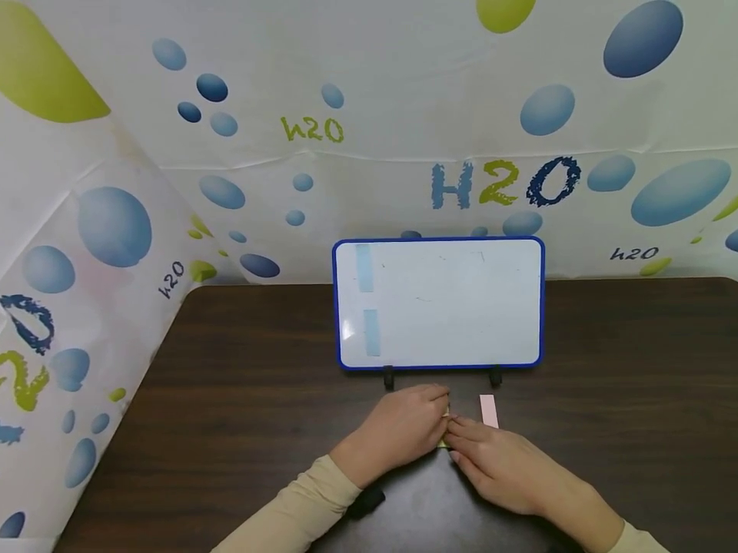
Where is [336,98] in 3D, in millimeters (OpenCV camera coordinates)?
(-35, -219, 413)

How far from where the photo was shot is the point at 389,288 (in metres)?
0.525

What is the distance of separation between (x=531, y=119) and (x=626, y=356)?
0.411 metres

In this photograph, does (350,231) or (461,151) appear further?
(350,231)

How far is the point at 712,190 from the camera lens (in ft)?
1.505

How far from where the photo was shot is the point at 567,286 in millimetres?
615

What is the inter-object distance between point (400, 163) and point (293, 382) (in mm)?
380

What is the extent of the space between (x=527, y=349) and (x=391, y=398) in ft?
0.706

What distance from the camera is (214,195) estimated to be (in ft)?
1.732

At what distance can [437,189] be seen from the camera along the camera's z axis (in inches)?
19.19

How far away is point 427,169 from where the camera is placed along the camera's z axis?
1.564ft

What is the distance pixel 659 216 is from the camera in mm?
503

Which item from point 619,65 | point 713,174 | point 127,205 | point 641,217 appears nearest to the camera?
point 619,65

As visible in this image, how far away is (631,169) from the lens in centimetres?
44.6

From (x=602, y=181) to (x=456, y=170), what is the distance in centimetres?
20.2

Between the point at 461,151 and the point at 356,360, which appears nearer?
the point at 461,151

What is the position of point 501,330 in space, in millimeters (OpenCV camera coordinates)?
(189, 85, 509)

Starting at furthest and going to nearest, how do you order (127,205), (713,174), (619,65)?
1. (127,205)
2. (713,174)
3. (619,65)

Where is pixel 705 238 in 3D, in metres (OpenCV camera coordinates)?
(0.585, -0.074, 0.582)

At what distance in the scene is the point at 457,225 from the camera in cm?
55.3

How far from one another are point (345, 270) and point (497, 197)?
0.798 ft

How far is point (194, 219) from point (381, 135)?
343 mm
